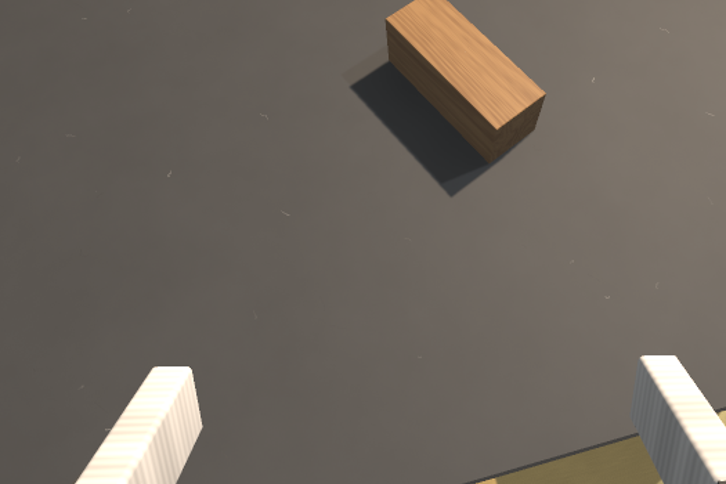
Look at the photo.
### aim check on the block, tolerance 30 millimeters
No

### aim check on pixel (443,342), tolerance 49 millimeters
No

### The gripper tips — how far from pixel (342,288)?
240 millimeters

